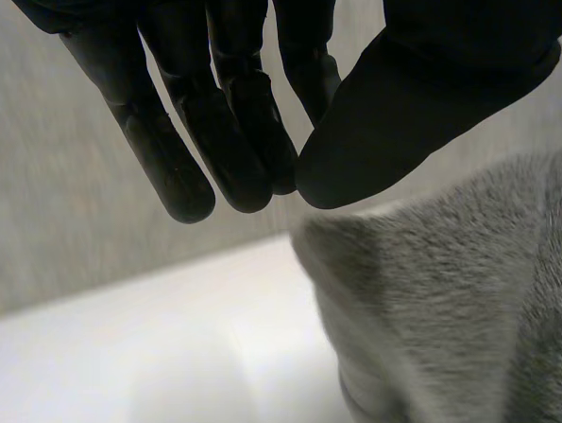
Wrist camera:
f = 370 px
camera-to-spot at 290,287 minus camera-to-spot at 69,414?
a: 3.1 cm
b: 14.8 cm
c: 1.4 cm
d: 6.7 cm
b
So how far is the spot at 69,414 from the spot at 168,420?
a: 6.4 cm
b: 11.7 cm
b
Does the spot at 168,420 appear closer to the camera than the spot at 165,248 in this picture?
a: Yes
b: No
a
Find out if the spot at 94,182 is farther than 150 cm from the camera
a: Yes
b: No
b
